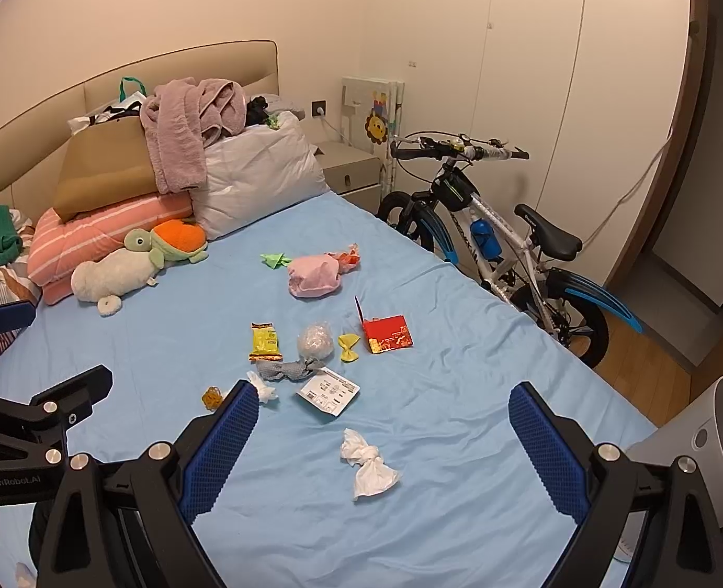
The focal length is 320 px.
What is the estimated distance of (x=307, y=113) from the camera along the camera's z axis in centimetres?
158.2

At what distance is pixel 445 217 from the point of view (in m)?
1.29

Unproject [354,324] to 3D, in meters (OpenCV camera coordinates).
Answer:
(-0.014, 0.066, 0.698)

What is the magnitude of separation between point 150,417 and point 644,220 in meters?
2.05

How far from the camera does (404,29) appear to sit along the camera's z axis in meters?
1.19

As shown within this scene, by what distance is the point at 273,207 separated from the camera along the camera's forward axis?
1.03 meters

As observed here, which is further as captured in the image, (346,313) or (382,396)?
(346,313)

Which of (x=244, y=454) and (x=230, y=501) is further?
(x=244, y=454)

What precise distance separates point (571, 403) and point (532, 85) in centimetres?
111.5

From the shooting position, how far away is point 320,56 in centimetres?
136.0

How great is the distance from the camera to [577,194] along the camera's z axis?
974 mm

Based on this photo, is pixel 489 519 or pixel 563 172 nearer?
pixel 489 519

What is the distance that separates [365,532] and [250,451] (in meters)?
0.23

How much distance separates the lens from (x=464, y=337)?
67.1cm

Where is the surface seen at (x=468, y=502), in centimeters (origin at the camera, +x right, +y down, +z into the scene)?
(16.2, 32.8, 40.9)

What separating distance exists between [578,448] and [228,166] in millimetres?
1019

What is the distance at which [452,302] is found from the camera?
753 millimetres

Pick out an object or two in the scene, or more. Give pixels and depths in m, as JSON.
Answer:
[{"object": "white printed card", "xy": [329, 392], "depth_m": 0.561}, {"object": "knotted grey rag", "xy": [289, 369], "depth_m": 0.574}, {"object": "twisted white tissue", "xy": [368, 466], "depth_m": 0.437}]
